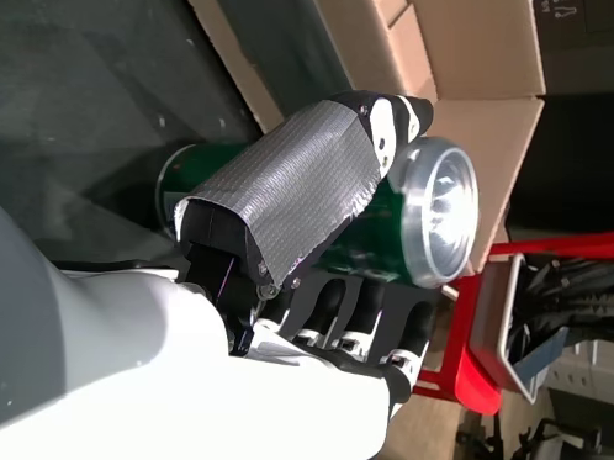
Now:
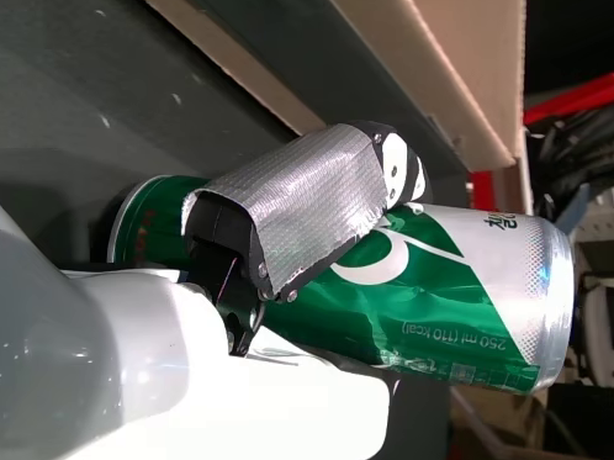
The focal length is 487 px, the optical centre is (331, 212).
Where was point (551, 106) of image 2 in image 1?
[550, 245]
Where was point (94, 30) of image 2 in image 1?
[164, 53]
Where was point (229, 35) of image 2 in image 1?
[268, 90]
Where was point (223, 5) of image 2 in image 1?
[271, 67]
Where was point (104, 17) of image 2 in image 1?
[175, 46]
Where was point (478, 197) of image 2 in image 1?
[460, 308]
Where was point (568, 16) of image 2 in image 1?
[594, 170]
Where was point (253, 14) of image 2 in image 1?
[291, 81]
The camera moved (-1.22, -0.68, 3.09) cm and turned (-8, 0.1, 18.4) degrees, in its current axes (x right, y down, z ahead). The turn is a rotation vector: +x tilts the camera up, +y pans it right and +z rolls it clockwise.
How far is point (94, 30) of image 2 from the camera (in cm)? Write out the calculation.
Match in image 1: (164, 53)
Lens distortion: small
Corrected for the turn = (164, 53) rotated by (8, -0.1, -18.4) degrees = (100, 41)
Parallax in y = 41 - 30 = 11 px
Pixels from centre = 41 - 212 = -171 px
Depth = (focal length * move down - pixels from centre * move ahead) / parallax = (487 * (-0.68) - (-171) * 3.09) / 11 = (-331.16 - (-528.39)) / 11 = 197.23 / 11 = 17.9 cm
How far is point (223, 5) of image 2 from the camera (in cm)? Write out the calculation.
Match in image 1: (271, 67)
Lens distortion: small
Corrected for the turn = (271, 67) rotated by (8, -0.1, -18.4) degrees = (211, 19)
Parallax in y = 19 - 5 = 14 px
Pixels from centre = 19 - 212 = -193 px
Depth = (focal length * move down - pixels from centre * move ahead) / parallax = (487 * (-0.68) - (-193) * 3.09) / 14 = (-331.16 - (-596.37)) / 14 = 265.21 / 14 = 18.9 cm
